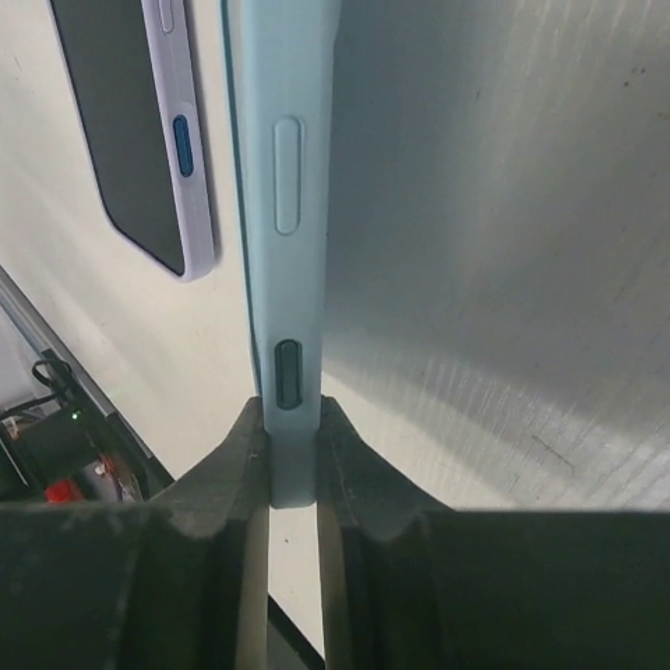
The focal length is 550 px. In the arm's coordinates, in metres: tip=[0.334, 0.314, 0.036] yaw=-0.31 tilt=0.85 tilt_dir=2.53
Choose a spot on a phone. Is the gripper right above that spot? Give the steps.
Phone: at (127, 55)
Going straight down, the gripper lands at: (367, 361)
Error right in the picture: about -0.088 m
Error up in the picture: about 0.075 m
Picture right, in the arm's axes = (cos(yaw), sin(yaw)) = (cos(-0.31), sin(-0.31)) = (0.952, -0.305)
Picture up, in the arm's axes = (-sin(yaw), cos(yaw)) = (0.305, 0.952)
Move = error right * picture right + error up * picture up = -0.088 * (0.952, -0.305) + 0.075 * (0.305, 0.952) = (-0.061, 0.098) m
New position = tip + move = (0.334, 0.314) + (-0.061, 0.098) = (0.273, 0.412) m
Distance to move = sqrt((-0.061)^2 + 0.098^2) = 0.115 m
Lined up (within 0.02 m)? 0.115 >= 0.02, so no
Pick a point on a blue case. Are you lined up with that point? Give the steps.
Blue case: at (279, 49)
Going straight down, the gripper lands at: (367, 361)
Error right in the picture: about 0.020 m, after correcting for the viewing angle (in raw pixels, the point is left of the landing spot)
Error up in the picture: about 0.092 m
Picture right, in the arm's axes = (cos(yaw), sin(yaw)) = (cos(-0.31), sin(-0.31)) = (0.952, -0.305)
Picture up, in the arm's axes = (-sin(yaw), cos(yaw)) = (0.305, 0.952)
Move = error right * picture right + error up * picture up = 0.020 * (0.952, -0.305) + 0.092 * (0.305, 0.952) = (0.047, 0.081) m
New position = tip + move = (0.334, 0.314) + (0.047, 0.081) = (0.381, 0.395) m
Distance to move = sqrt(0.047^2 + 0.081^2) = 0.094 m
Lined up (within 0.02 m)? 0.094 >= 0.02, so no
